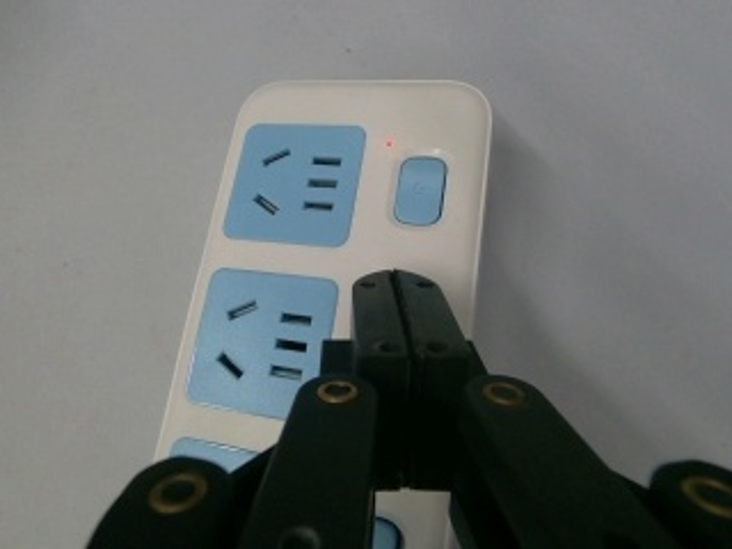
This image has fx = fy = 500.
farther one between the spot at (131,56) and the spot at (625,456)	The spot at (131,56)
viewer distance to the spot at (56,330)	16.5 centimeters
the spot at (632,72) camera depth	15.1 centimeters
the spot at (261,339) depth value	11.8 centimeters
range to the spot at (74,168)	18.5 centimeters
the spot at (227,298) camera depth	12.3 centimeters
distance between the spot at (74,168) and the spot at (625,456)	20.4 centimeters
